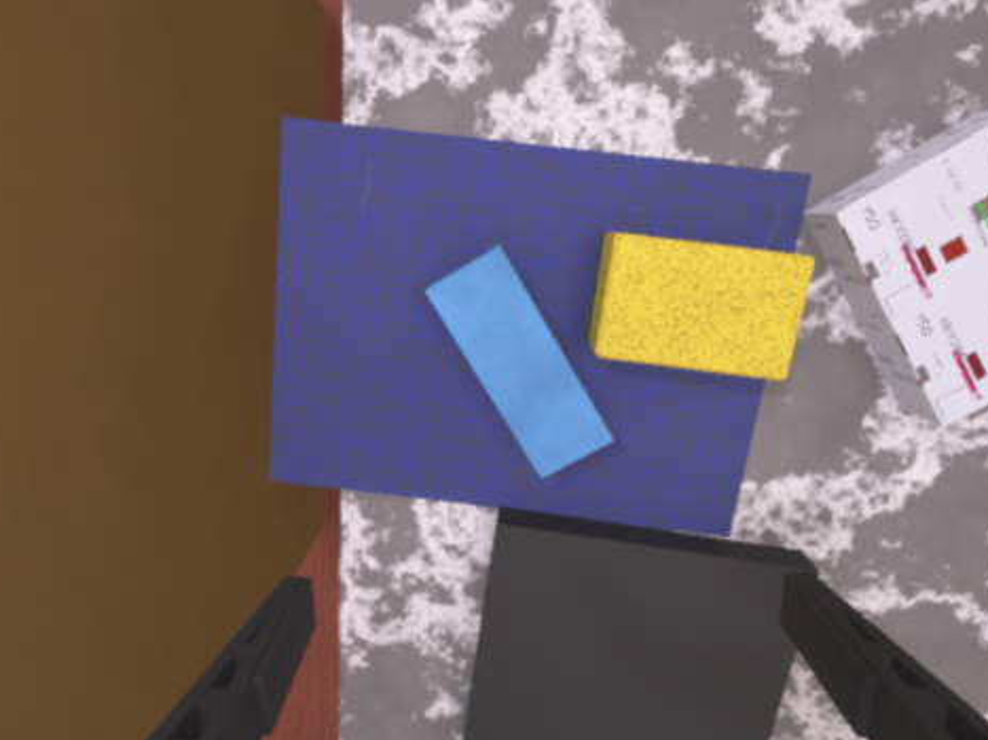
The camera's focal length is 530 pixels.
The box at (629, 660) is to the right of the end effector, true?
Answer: Yes
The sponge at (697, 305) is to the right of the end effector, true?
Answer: Yes
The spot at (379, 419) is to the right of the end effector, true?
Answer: No
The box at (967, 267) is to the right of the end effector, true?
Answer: Yes
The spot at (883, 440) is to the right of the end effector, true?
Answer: Yes
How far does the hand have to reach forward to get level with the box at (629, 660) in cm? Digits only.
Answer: 21.1
